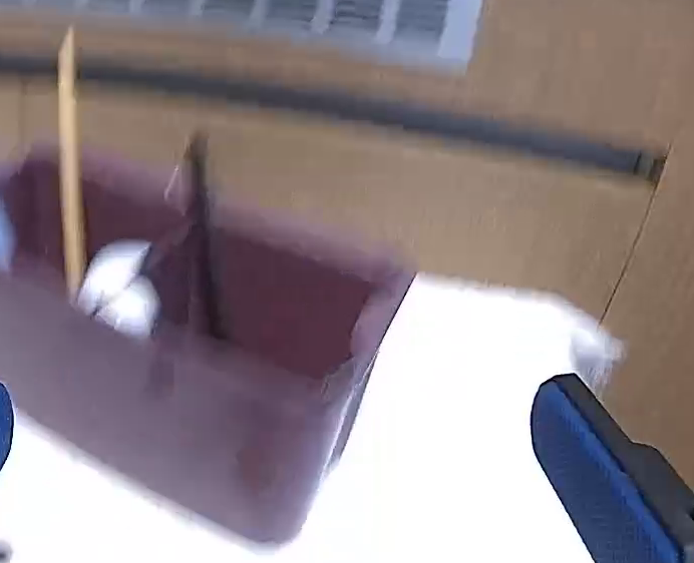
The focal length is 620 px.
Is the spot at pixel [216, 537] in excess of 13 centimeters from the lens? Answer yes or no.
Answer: Yes
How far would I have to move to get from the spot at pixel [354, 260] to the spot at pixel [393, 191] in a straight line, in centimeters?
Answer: ~16.7 centimeters
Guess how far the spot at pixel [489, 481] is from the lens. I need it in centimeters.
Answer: Roughly 28.1 centimeters.
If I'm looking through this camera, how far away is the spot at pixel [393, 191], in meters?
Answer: 0.393 meters.
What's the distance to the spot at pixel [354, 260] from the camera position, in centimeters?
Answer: The camera is 23.6 centimeters from the spot at pixel [354, 260].
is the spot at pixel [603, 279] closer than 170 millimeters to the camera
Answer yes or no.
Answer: No
